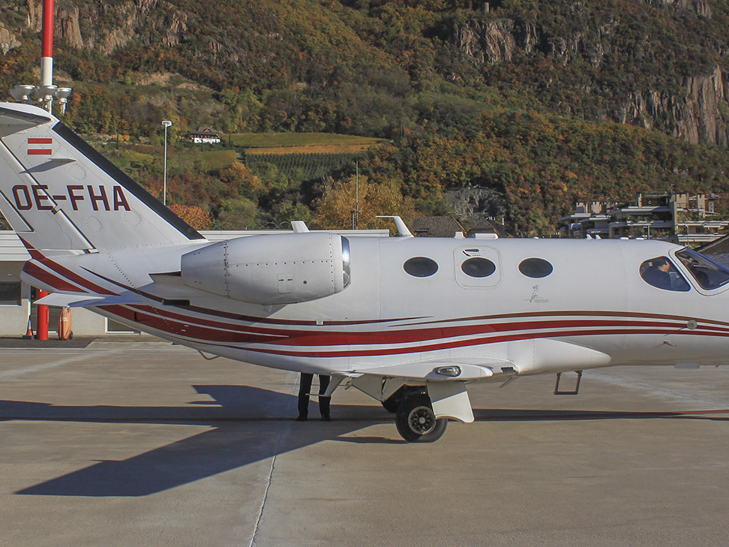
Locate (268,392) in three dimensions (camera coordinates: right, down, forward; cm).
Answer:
(-188, 230, 1453)

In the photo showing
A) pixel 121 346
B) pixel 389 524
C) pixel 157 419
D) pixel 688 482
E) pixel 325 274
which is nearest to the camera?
pixel 389 524

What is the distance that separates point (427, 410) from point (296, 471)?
2.13 meters

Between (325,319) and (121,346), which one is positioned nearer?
(325,319)

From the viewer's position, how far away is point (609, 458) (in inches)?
342

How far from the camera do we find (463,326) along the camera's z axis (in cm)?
980

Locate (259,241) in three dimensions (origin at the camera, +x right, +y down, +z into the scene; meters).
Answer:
(-1.32, -0.41, 9.40)

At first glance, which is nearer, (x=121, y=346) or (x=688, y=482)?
(x=688, y=482)

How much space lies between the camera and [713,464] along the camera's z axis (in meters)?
8.35

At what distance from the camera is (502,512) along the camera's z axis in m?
6.64

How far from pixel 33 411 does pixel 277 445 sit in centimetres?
498

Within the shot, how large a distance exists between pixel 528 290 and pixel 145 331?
527cm

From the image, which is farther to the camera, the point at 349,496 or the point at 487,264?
the point at 487,264

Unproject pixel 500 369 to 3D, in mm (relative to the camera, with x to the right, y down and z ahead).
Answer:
(1712, 1209, 9461)

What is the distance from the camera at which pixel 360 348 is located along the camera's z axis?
973cm

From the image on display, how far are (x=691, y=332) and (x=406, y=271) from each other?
4059mm

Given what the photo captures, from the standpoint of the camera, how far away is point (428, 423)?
9.56 metres

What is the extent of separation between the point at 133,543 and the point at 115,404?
24.8 ft

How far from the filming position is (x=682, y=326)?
10.3 meters

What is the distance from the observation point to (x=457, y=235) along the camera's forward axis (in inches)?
475

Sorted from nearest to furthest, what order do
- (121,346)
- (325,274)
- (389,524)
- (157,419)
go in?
(389,524) < (325,274) < (157,419) < (121,346)

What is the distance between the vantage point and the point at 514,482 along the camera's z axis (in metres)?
7.68

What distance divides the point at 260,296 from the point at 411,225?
6412 cm
